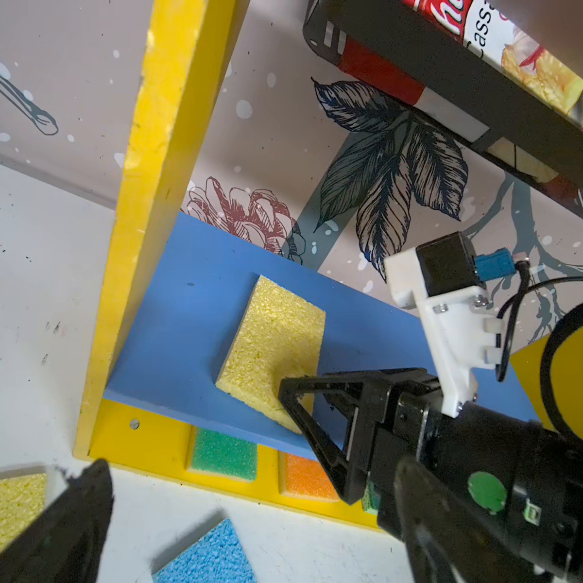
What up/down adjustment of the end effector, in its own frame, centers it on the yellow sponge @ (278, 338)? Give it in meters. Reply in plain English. The up/down offset of the yellow sponge @ (278, 338) from the tool axis, in gripper coordinates, is 0.078 meters down.
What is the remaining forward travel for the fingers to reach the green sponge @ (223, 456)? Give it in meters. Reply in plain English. For the fingertips to be even with the green sponge @ (223, 456), the arm must advance 0.162 meters.
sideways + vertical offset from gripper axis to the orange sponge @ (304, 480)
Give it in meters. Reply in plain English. The sideways and vertical offset from the gripper's axis to the orange sponge @ (304, 480) is 0.059 meters right and 0.246 meters down.
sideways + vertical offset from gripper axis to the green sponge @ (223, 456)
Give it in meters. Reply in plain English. To line the gripper up with the green sponge @ (223, 456) in its own frame, it should move 0.026 meters left and 0.205 meters down.
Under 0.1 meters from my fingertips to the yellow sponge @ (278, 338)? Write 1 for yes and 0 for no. 0
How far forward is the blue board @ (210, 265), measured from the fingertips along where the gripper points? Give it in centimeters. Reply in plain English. The axial distance from the jaws to the blue board @ (210, 265) is 23.8 centimeters.
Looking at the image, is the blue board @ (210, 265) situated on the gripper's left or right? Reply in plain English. To center on the blue board @ (210, 265), the arm must translate left.
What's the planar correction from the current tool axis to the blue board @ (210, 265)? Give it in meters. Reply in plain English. To line the gripper up with the blue board @ (210, 265) in its own frame, it should move 0.037 meters left and 0.043 meters down.
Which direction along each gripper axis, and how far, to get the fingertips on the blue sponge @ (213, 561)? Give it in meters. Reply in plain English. In gripper coordinates, the offset from the fingertips to the blue sponge @ (213, 561) is 0.032 meters left, 0.247 meters down and 0.095 meters forward.
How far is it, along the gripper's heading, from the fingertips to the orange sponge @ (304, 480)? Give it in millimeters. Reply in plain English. The approach depth from the fingertips to the orange sponge @ (304, 480) is about 164 millimeters.
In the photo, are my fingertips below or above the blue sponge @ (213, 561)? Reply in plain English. The fingertips appear above the blue sponge @ (213, 561) in the photo.
